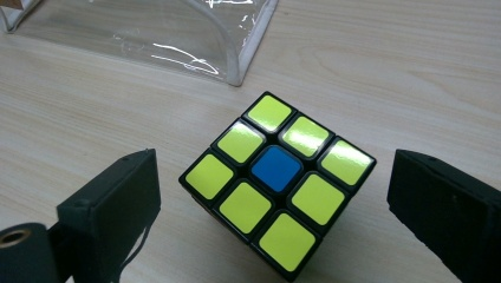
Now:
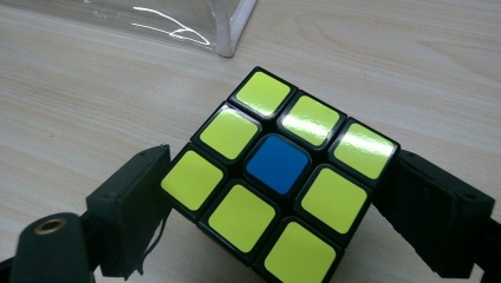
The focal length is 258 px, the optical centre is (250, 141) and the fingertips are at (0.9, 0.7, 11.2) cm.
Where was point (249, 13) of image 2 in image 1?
[257, 46]
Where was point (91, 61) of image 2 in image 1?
[118, 89]
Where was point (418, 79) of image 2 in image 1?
[407, 106]
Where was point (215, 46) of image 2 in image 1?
[226, 76]
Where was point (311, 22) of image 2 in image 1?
[311, 54]
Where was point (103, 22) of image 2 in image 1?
[128, 55]
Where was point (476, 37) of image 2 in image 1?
[462, 67]
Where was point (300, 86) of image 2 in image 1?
[299, 109]
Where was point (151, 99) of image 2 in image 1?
[170, 123]
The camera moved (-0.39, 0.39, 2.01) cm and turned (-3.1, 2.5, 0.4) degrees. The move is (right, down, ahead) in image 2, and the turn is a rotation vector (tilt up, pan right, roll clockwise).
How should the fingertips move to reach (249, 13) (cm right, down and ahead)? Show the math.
In image 1: (257, 46)
Lens distortion: small
With the camera's turn undone = (257, 46) rotated by (3.1, -2.5, -0.4) degrees = (245, 30)
Disparity in y = 30 - 13 = 17 px
Pixels from centre = 30 - 141 = -111 px
Depth = (focal length * move down - pixels from centre * move ahead) / disparity = (258 * 0.39 - (-111) * 2.01) / 17 = (100.62 - (-223.11)) / 17 = 323.73 / 17 = 19.0 cm
Right of the camera = (x - centre x) * depth / focal length = (249 - 250) * 19.0 / 258 = -0.1 cm
Down from the camera = (y - centre y) * depth / focal length = (13 - 141) * 19.0 / 258 = -9.4 cm
Offset = (right, down, depth) - fingertips = (-0.1, -9.4, 19.0) - (0.9, 0.7, 11.2) = (-1.0, -10.1, 7.8) cm
If I closed now, would that point be between the fingertips? no
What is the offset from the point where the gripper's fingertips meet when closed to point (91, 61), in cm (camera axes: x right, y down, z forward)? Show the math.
In image 1: (118, 89)
Lens distortion: small
With the camera's turn undone = (118, 89) rotated by (3.1, -2.5, -0.4) degrees = (101, 74)
Disparity in y = 74 - 61 = 13 px
Pixels from centre = 74 - 141 = -67 px
Depth = (focal length * move down - pixels from centre * move ahead) / disparity = (258 * 0.39 - (-67) * 2.01) / 13 = (100.62 - (-134.67)) / 13 = 235.29 / 13 = 18.1 cm
Right of the camera = (x - centre x) * depth / focal length = (91 - 250) * 18.1 / 258 = -11.2 cm
Down from the camera = (y - centre y) * depth / focal length = (61 - 141) * 18.1 / 258 = -5.6 cm
Offset = (right, down, depth) - fingertips = (-11.2, -5.6, 18.1) - (0.9, 0.7, 11.2) = (-12.1, -6.3, 6.9) cm
If I closed now, would that point be between the fingertips? no
